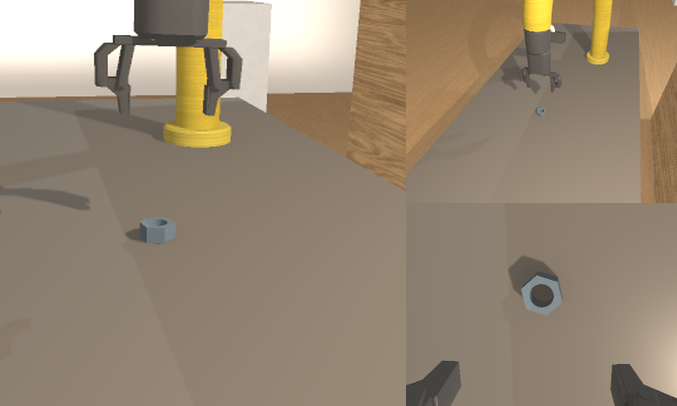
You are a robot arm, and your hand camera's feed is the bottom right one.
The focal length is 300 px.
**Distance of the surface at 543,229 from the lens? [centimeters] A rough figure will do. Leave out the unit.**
20

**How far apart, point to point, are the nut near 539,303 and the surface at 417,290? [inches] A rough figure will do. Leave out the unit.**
4

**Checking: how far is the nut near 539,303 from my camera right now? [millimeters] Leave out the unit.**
214

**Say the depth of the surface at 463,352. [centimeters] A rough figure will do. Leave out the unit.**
24

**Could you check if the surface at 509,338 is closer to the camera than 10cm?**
No

